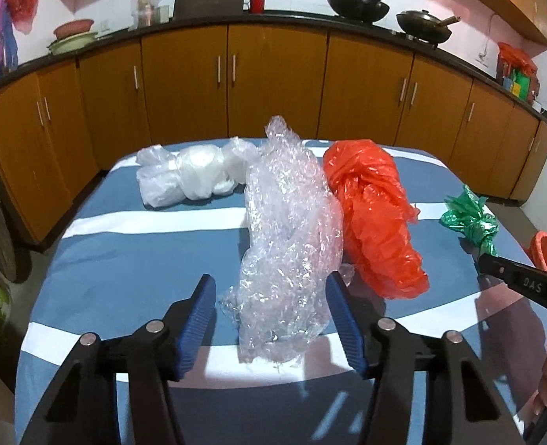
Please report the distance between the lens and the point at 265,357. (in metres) 0.13 metres.
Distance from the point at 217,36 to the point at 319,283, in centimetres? The distance is about 95 centimetres.
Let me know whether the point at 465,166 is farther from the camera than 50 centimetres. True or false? True.
